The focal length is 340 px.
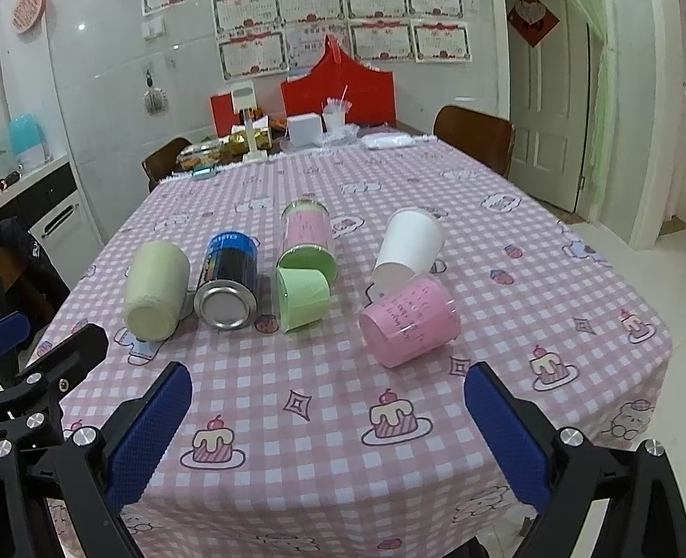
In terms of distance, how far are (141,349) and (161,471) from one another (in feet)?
0.53

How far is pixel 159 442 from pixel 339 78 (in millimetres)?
1252

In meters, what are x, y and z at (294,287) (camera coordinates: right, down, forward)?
(-0.045, 0.008, 0.314)

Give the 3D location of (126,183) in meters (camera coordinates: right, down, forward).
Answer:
(-1.009, -0.442, 1.322)

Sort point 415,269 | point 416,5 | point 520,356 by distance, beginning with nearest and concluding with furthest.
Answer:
point 520,356 < point 415,269 < point 416,5

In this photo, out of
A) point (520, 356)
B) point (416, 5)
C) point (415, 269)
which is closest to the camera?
point (520, 356)

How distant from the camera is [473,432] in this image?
0.753 feet

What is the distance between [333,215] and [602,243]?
2038mm

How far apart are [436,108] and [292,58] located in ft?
2.22

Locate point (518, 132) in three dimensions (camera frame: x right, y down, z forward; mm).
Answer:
(1317, -1064, 2134)

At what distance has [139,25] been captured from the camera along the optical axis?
37.07 inches

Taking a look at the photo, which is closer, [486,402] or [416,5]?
[486,402]

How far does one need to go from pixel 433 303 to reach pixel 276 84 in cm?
130.3

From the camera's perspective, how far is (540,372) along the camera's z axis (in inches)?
10.37

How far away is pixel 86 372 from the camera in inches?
4.31

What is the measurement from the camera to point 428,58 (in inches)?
49.15

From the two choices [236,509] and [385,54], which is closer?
[236,509]

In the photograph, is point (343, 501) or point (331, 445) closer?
point (343, 501)

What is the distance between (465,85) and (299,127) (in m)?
0.90

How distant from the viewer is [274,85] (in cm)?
122.7

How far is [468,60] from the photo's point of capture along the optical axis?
1.27 metres

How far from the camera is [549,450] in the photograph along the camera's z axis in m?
0.07

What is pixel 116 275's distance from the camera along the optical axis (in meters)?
0.47
